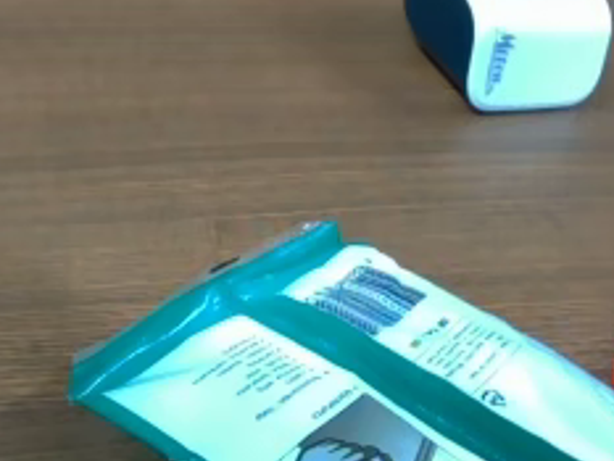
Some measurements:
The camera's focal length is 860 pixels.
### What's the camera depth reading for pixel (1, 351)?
31.1 cm

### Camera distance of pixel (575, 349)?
35.8 cm

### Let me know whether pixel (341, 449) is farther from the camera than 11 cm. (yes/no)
yes

